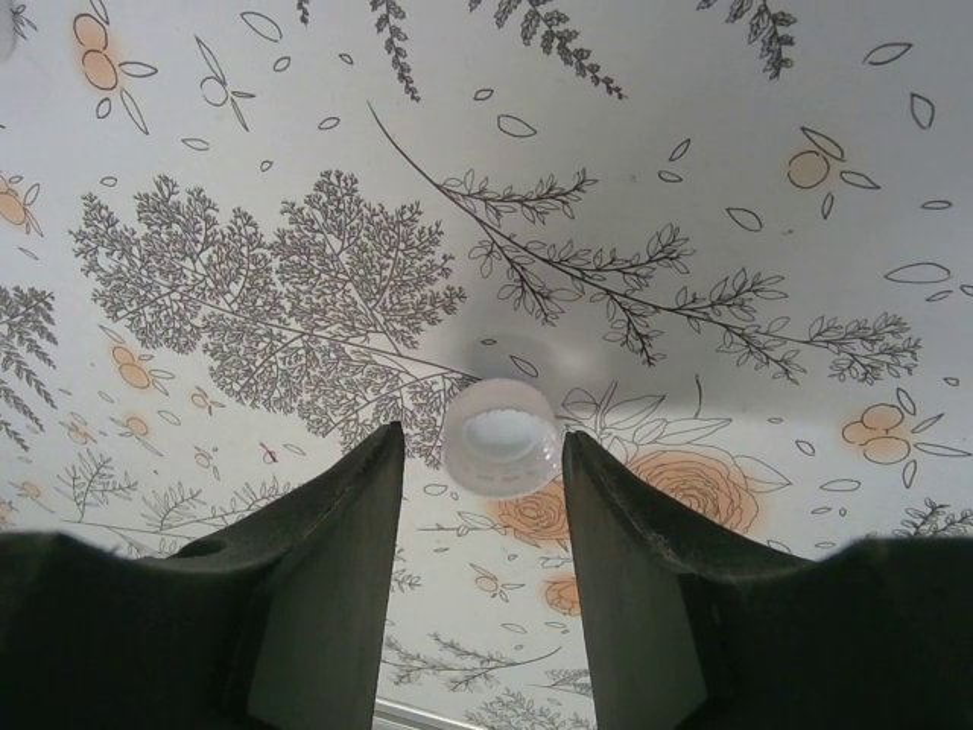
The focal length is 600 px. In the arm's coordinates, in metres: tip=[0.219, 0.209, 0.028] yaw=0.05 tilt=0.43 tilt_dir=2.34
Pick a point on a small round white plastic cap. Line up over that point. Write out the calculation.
Small round white plastic cap: at (499, 437)
Where the gripper would land: (486, 432)
Gap right in the image ≈ 0.003 m
Gap up in the image ≈ -0.002 m
Image right, in the arm's axes = (cos(yaw), sin(yaw)) = (cos(0.05), sin(0.05)) = (0.999, 0.050)
Image up, in the arm's axes = (-sin(yaw), cos(yaw)) = (-0.050, 0.999)
Move = gap right × image right + gap up × image up = 0.003 × (0.999, 0.050) + (-0.002) × (-0.050, 0.999) = (0.003, -0.002) m
Target = tip + move = (0.219, 0.209) + (0.003, -0.002) = (0.222, 0.207) m
Length of the move = √(0.003² + (-0.002)²) = 0.004 m
Lined up to begin with (within 0.02 m)? 0.004 < 0.02, so yes
